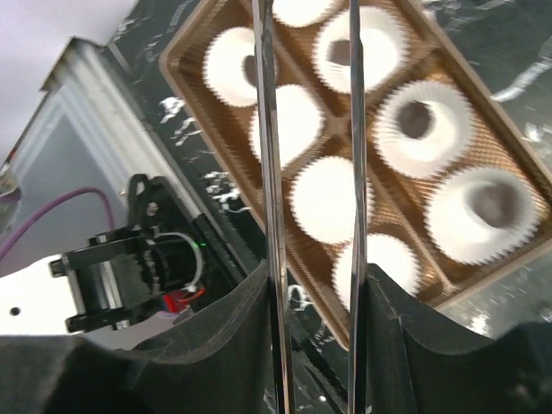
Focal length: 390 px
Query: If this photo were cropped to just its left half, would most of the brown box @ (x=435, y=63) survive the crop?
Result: No.
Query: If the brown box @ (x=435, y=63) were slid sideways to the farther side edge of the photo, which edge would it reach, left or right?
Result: Left.
